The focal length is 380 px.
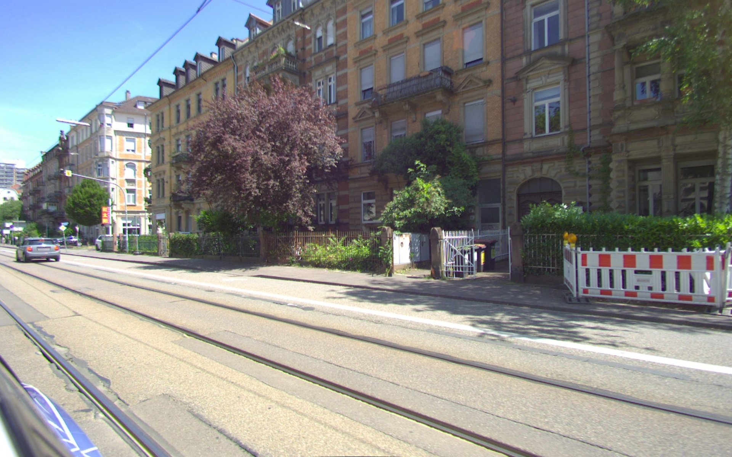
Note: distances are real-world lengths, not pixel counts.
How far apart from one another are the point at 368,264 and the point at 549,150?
8.66m

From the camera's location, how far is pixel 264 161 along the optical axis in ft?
53.3

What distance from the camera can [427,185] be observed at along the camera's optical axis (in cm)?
1487

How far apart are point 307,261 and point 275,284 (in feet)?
15.9

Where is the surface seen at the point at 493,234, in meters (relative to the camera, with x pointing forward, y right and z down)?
(15.21, 5.31, 0.28)

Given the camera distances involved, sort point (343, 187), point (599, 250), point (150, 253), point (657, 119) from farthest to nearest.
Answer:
1. point (150, 253)
2. point (343, 187)
3. point (657, 119)
4. point (599, 250)

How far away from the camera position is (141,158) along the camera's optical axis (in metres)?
57.7

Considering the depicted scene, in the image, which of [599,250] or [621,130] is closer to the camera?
[599,250]

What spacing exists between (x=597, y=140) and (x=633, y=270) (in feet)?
23.7

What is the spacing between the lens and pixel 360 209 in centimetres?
2223

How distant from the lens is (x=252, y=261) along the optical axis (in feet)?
61.7

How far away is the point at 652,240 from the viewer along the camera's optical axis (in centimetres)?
852

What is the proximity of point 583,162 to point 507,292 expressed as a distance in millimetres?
8776

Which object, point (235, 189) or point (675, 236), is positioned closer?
point (675, 236)

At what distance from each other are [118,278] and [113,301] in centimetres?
641

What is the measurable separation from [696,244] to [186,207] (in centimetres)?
3664

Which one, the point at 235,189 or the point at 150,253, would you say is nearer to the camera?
the point at 235,189

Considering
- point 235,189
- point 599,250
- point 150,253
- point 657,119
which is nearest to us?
point 599,250

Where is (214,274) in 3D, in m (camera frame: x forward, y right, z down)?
(15.33, -5.88, 1.87)

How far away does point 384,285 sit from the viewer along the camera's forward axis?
10.5 metres

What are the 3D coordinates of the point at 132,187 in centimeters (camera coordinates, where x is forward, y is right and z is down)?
(5725, -3434, -580)

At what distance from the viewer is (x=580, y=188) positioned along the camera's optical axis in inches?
576

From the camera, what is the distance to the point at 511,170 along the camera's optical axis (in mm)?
16402
